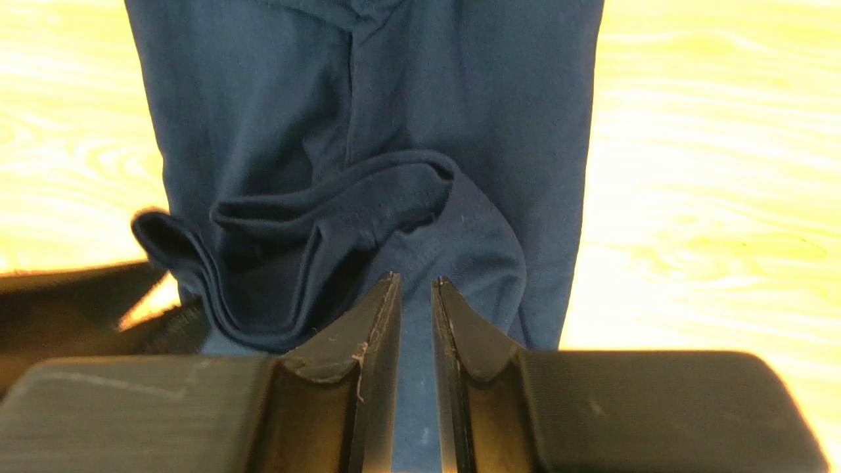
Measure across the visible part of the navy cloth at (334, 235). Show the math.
Physical size ~ 18.2 cm
Opposite edges: (135, 235), (578, 235)
Size in the image = 578 - 135 = 443 px
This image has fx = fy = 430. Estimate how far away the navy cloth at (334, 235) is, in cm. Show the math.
Depth = focal length * physical size / size in the image = 430 * 18.2 / 443 = 17.7 cm
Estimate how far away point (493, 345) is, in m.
0.083
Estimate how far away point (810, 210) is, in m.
0.174
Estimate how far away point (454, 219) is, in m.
0.180
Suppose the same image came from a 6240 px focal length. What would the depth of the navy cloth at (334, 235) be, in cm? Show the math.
Depth = focal length * physical size / size in the image = 6240 * 18.2 / 443 = 256.4 cm
